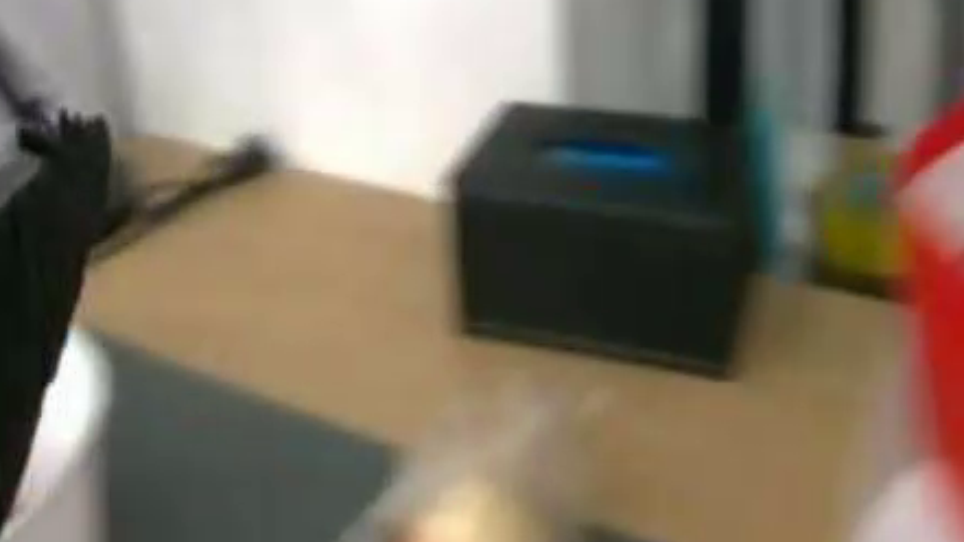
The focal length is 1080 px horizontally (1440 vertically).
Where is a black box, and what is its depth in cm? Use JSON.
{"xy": [604, 224], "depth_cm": 71.5}
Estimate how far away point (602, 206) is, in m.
0.71
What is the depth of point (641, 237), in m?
0.71
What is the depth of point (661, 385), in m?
0.72
